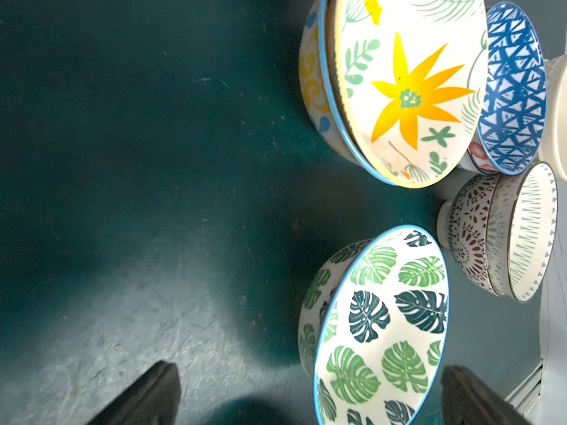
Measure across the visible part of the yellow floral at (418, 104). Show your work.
Actual span ~ 5.5 cm
Endpoints: (410, 146), (429, 56)
Span in pixels = sqrt((429 - 410)**2 + (146 - 56)**2) = 92 px
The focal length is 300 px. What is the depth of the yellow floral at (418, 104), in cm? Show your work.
Distance from the camera = focal length * actual span / span in pixels = 300 * 5.5 / 92 = 17.9 cm
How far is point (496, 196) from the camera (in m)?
0.232
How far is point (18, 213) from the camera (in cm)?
10.4
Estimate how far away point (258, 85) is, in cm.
15.9
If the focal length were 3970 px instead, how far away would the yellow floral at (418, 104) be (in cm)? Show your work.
Distance from the camera = focal length * actual span / span in pixels = 3970 * 5.5 / 92 = 237.3 cm
